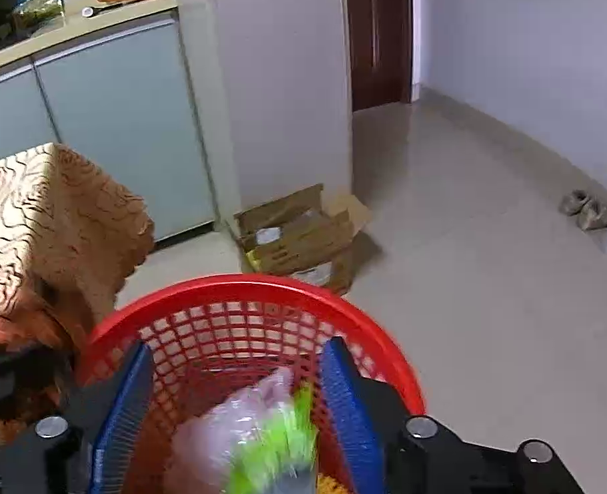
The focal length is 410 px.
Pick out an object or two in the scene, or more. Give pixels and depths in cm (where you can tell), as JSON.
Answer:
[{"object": "red basket", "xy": [261, 288], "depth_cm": 25.8}, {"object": "pale translucent plastic bag", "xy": [215, 452], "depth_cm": 23.9}, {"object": "green-and-grey wrapper", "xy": [275, 472]}]

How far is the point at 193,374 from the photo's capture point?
0.284m

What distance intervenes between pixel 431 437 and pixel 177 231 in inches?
50.55

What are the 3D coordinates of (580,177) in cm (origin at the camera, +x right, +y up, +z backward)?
(121.6, 29.0, -146.7)

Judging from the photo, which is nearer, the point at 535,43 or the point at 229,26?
the point at 229,26

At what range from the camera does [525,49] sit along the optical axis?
147.5 cm

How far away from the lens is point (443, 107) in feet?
6.818

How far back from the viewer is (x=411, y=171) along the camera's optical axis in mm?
1622

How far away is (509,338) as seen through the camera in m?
0.996

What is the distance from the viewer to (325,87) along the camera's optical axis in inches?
36.42

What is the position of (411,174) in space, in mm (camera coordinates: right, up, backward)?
(437, 286, -1596)

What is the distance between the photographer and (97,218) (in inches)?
21.21

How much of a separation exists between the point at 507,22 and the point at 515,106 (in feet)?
1.302

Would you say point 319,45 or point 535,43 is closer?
point 319,45

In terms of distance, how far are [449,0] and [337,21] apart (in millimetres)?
1307

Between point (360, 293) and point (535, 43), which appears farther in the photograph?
point (535, 43)

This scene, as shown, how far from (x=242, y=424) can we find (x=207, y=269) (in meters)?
1.031

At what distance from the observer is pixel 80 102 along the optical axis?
2.912 ft
